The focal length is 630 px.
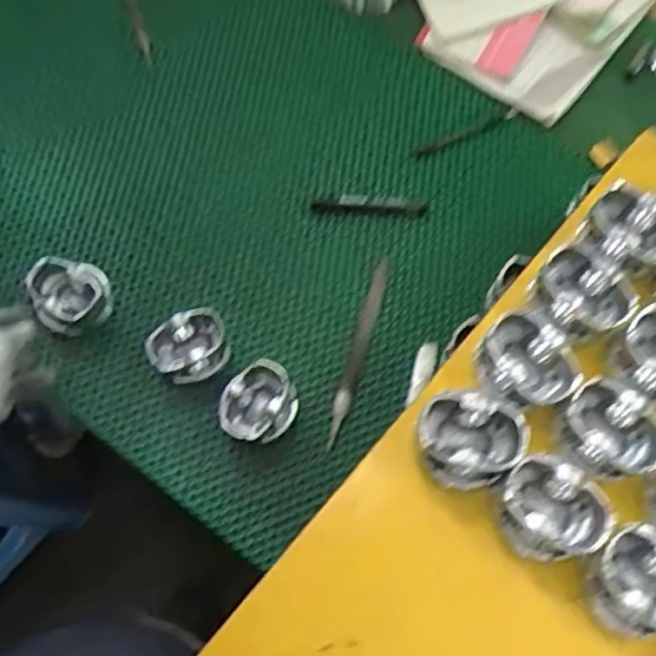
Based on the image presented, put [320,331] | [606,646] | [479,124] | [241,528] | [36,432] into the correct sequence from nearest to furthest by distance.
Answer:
[606,646] → [241,528] → [320,331] → [479,124] → [36,432]

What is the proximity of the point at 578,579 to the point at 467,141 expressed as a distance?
54.7 cm

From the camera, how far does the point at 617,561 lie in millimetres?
482

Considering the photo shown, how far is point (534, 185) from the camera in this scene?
2.637ft

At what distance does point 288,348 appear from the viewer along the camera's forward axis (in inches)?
28.66

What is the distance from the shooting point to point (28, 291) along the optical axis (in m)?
0.70

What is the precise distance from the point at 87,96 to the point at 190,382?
0.46m

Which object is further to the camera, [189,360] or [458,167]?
[458,167]

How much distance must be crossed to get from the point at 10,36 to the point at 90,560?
109.9 centimetres

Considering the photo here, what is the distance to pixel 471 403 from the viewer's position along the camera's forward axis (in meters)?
0.49

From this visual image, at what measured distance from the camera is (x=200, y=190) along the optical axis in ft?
2.65

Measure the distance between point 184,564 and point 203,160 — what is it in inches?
40.36

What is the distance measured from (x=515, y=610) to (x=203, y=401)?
1.266 ft

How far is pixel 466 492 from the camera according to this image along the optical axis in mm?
505

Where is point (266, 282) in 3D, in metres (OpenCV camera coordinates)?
(-0.072, -0.054, 0.763)

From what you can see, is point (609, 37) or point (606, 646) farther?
point (609, 37)

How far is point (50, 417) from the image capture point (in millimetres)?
1169

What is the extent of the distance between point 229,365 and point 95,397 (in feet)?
0.49

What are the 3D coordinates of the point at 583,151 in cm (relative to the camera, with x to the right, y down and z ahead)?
(33.4, -23.0, 82.4)

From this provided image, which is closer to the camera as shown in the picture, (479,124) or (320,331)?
(320,331)

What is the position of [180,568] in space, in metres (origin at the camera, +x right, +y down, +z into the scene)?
(-0.345, 0.564, 1.482)

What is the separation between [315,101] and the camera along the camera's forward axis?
2.837 ft

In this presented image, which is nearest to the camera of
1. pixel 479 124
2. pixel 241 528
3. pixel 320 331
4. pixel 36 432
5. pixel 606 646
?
pixel 606 646
